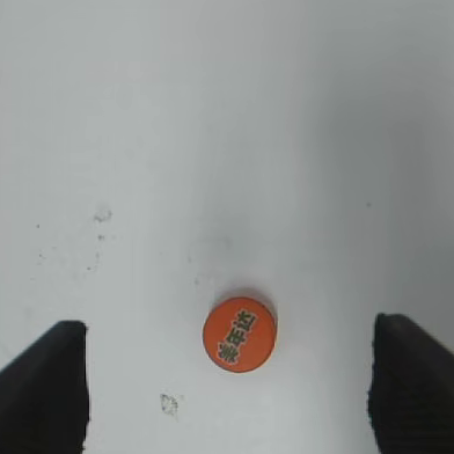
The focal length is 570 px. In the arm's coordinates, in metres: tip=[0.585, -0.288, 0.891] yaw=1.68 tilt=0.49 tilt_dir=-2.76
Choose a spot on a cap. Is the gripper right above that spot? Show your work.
Cap: pixel (239, 332)
Spot straight below the gripper: (262, 321)
Gap right in the picture: about -0.010 m
Gap up in the picture: about -0.005 m
Picture right, in the arm's axes = (cos(yaw), sin(yaw)) = (cos(1.68), sin(1.68)) = (-0.109, 0.994)
Picture up, in the arm's axes = (-sin(yaw), cos(yaw)) = (-0.994, -0.109)
Move = gap right * picture right + gap up * picture up = -0.010 * (-0.109, 0.994) + (-0.005) * (-0.994, -0.109) = (0.006, -0.009) m
Goal = tip + move = (0.585, -0.288) + (0.006, -0.009) = (0.591, -0.297) m
Distance to move = sqrt(0.006^2 + (-0.009)^2) = 0.011 m
Lined up (within 0.02 m)? 0.011 < 0.02, so yes
